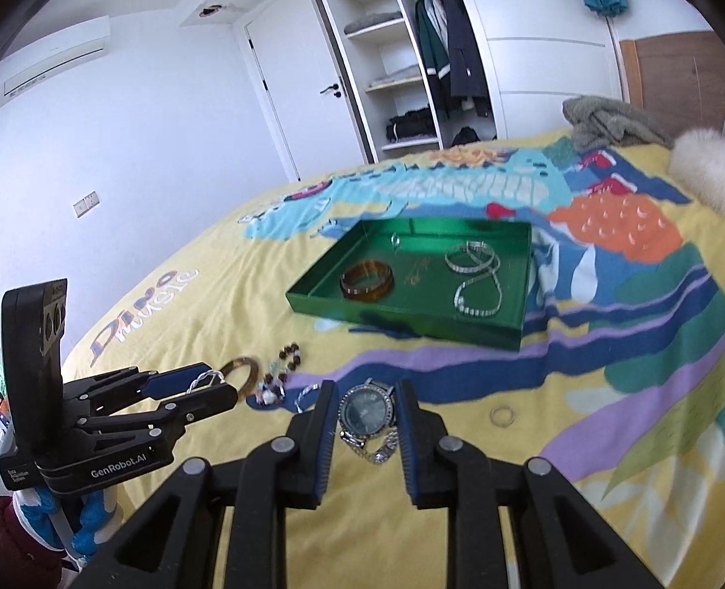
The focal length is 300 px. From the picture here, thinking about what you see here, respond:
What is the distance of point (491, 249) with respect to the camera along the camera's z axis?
38.9 cm

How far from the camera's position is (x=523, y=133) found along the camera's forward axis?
3.846ft

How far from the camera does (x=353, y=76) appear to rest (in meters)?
1.318

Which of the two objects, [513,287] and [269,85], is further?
[269,85]

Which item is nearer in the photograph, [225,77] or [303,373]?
[303,373]

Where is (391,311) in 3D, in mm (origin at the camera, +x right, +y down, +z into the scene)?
(31, 18, 314)

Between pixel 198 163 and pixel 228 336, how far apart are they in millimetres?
1960

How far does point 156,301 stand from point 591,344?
2.890 ft

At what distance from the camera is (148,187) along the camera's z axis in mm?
1448

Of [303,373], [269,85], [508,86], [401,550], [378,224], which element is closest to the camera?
[401,550]

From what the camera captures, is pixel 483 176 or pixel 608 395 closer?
pixel 608 395

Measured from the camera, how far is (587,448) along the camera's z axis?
15.3 centimetres

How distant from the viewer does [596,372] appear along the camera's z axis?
19.4 cm

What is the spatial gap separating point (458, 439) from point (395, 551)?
148 mm

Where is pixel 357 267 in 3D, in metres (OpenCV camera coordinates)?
(-0.008, -0.040, 0.440)

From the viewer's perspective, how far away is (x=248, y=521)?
1.86 inches

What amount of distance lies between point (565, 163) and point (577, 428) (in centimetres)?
73.1

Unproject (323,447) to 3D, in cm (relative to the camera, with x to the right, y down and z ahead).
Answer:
(-1.2, 4.6, 8.1)

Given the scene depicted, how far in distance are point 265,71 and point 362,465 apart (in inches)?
111.39

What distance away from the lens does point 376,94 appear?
5.046ft

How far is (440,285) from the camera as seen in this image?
1.217 ft

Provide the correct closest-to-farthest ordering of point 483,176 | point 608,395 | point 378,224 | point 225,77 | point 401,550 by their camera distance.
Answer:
point 401,550 < point 608,395 < point 378,224 < point 483,176 < point 225,77

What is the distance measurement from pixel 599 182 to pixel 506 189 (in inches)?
8.51
